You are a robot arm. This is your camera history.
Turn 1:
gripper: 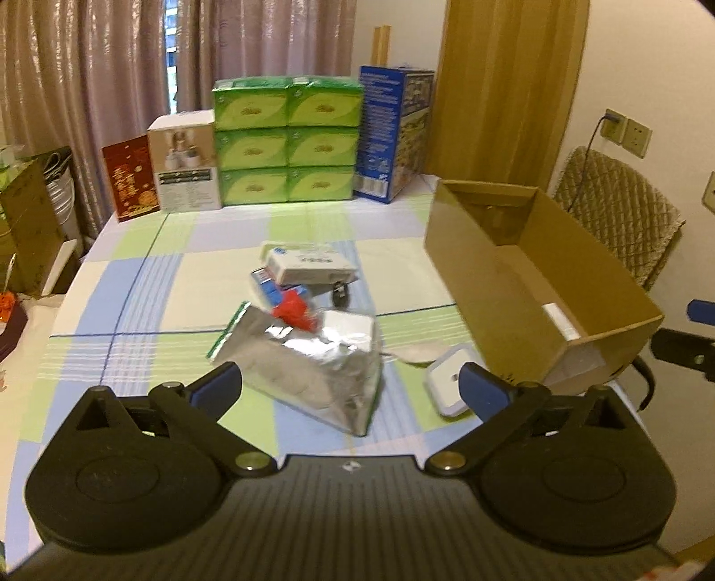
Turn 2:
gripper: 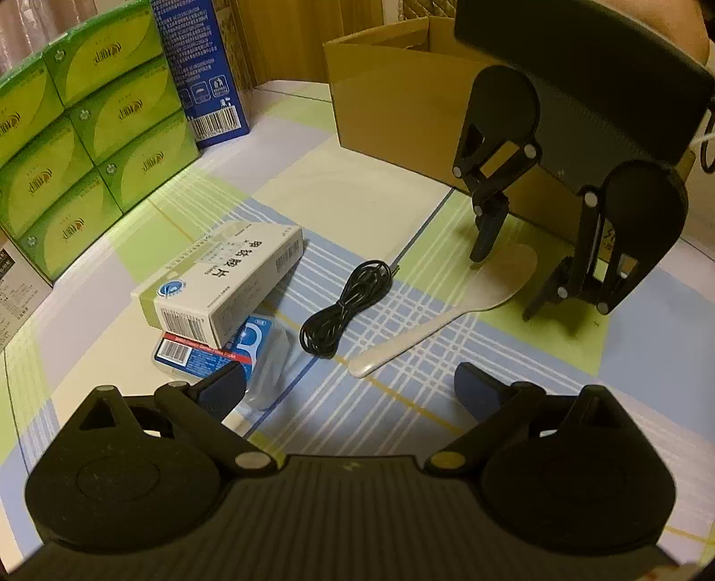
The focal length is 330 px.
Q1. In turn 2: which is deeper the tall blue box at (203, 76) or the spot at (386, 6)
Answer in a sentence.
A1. Given the tall blue box at (203, 76) and the spot at (386, 6), the farther one from the lens is the spot at (386, 6).

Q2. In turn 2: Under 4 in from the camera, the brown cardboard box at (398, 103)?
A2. Nope.

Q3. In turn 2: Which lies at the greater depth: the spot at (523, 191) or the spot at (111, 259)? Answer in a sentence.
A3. Between the spot at (523, 191) and the spot at (111, 259), the greater distance from the camera belongs to the spot at (111, 259).

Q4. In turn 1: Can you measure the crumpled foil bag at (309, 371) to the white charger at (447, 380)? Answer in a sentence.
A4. A straight line from the crumpled foil bag at (309, 371) to the white charger at (447, 380) would be 5.7 in long.

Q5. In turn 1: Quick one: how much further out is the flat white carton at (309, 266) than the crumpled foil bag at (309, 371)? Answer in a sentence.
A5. Relative to the camera, the flat white carton at (309, 266) is deeper than the crumpled foil bag at (309, 371) by 4.3 in.

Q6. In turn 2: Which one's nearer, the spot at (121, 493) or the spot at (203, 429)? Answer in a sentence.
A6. Of the spot at (121, 493) and the spot at (203, 429), nearest the camera position is the spot at (121, 493).

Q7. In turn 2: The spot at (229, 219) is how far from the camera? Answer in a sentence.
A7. Looking through the camera, the spot at (229, 219) is about 12.1 in away.

